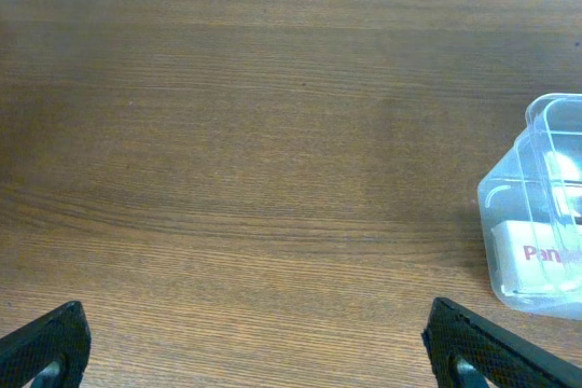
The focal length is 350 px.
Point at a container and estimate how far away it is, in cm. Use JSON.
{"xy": [541, 190], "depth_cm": 21.7}
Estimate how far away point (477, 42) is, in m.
0.388
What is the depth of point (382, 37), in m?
0.400
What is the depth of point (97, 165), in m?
0.344
